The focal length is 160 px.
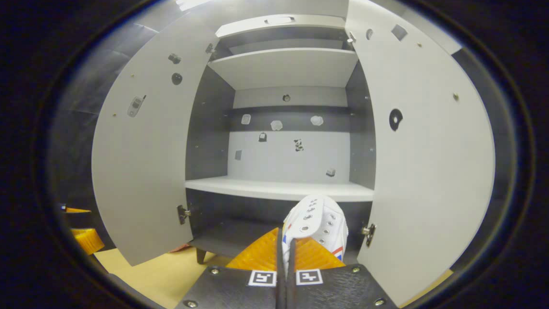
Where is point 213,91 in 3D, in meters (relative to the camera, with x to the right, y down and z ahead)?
(-0.221, -0.262, 0.486)

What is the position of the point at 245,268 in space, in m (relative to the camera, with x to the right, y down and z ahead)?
(-0.020, 0.079, 0.069)

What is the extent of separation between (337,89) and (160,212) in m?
0.752

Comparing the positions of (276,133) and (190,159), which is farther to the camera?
(276,133)

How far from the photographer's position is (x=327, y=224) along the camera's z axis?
131 mm

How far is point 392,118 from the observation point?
0.636ft

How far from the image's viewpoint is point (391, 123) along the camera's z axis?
200 millimetres

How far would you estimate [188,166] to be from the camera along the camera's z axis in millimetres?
390

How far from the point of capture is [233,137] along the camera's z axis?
2.103 ft

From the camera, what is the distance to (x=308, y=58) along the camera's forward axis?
39.2cm

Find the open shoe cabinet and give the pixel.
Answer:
(283, 189)

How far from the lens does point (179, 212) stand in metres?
0.313

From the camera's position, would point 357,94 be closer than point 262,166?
Yes

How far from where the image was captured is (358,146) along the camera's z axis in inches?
16.92

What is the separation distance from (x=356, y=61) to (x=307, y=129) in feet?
1.129

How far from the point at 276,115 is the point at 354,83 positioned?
32.9cm

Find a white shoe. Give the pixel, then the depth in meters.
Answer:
[318, 221], 0.122 meters

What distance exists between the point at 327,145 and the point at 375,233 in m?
0.403

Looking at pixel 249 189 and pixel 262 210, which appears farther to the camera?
pixel 262 210
